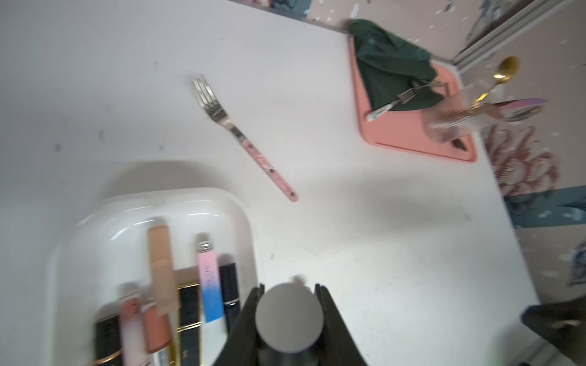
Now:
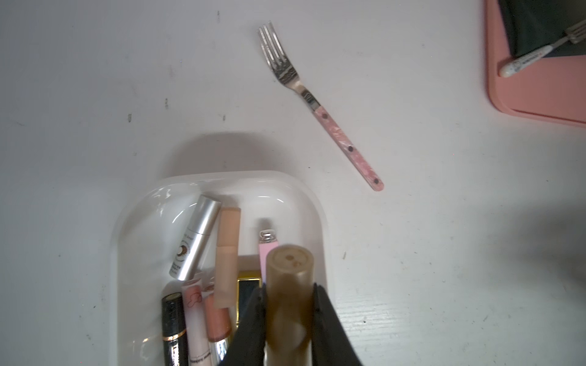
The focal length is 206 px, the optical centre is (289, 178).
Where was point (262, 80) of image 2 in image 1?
[196, 118]
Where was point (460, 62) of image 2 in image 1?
[342, 111]
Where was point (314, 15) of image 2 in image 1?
[238, 72]
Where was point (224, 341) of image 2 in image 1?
[164, 350]
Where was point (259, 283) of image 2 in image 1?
[198, 287]
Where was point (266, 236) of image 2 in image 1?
[204, 246]
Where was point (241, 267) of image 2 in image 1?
[179, 280]
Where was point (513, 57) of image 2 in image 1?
[372, 109]
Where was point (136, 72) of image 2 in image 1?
[68, 106]
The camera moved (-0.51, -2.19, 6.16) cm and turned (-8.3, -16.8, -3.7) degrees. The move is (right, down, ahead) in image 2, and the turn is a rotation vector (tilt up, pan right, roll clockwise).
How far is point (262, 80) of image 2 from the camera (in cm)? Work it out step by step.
Same point in image 1: (196, 118)
Lens distortion: small
With the camera's turn undone = (196, 118) rotated by (8.3, 16.8, 3.7) degrees = (264, 86)
Disparity in y = 86 - 80 = 6 px, too small to triangulate
Depth by eye ≈ 24.2 cm
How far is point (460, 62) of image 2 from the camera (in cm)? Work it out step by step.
Same point in image 1: (342, 111)
Lens distortion: small, but non-square pixels can throw off triangulation
Depth by eye ≈ 27.6 cm
